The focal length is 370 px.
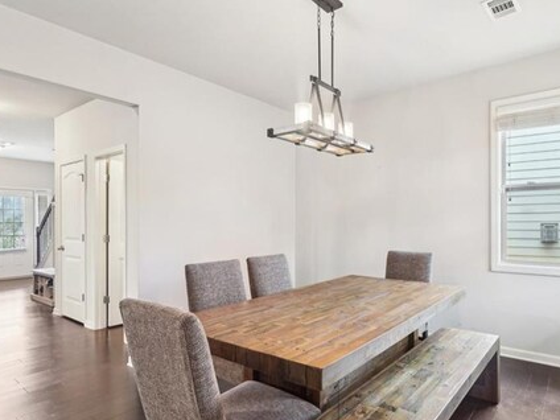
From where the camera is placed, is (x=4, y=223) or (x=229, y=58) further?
(x=4, y=223)

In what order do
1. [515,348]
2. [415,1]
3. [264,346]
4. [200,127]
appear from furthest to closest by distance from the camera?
1. [200,127]
2. [515,348]
3. [415,1]
4. [264,346]

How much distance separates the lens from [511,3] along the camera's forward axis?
244 cm

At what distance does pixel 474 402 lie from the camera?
96.9 inches

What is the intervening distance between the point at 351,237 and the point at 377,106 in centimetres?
164

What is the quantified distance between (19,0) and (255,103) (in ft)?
7.93

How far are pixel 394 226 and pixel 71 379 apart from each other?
11.1ft

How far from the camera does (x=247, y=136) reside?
4.57 metres

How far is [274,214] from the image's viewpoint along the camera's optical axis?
192 inches

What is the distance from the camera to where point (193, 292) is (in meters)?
2.62

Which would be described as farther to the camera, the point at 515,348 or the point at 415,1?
the point at 515,348

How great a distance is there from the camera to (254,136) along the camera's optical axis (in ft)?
15.3

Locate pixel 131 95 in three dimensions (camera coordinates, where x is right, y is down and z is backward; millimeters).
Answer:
(-1304, -1020, -3506)

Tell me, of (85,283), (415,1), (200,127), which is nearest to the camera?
(415,1)

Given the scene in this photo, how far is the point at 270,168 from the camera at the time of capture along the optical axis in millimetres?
4837

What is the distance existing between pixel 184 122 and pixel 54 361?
257 centimetres

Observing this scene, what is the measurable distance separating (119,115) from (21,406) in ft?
9.47

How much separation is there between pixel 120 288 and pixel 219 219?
1.75 meters

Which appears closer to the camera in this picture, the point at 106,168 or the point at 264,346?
the point at 264,346

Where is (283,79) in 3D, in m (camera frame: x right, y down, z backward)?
(0.06, -1.41, -4.05)

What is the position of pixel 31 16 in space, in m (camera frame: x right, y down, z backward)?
(-1.78, -1.40, -2.94)

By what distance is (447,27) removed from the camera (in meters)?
2.81

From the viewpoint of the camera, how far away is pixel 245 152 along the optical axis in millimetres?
4530
